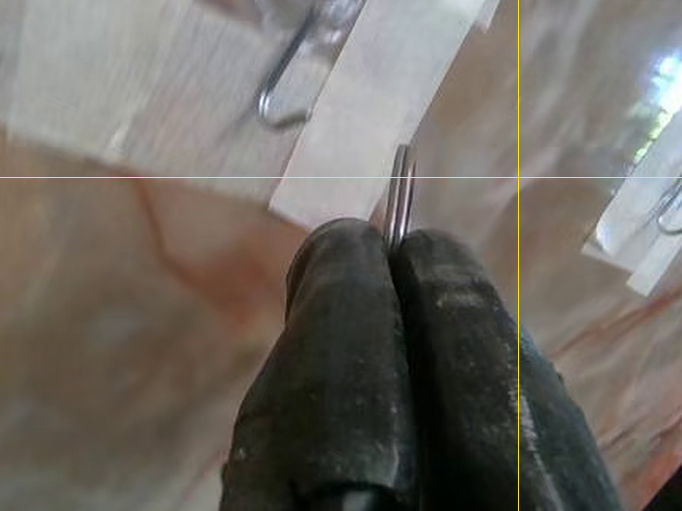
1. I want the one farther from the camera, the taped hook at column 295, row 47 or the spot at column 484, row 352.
the taped hook at column 295, row 47
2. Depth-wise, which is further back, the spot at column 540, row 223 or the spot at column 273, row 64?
the spot at column 540, row 223
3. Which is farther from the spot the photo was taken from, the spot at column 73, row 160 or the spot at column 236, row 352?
the spot at column 236, row 352
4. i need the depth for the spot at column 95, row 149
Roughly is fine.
about 11 centimetres
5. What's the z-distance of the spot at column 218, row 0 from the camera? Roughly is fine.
about 11 centimetres
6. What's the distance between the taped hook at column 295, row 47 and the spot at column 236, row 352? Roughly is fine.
about 8 centimetres
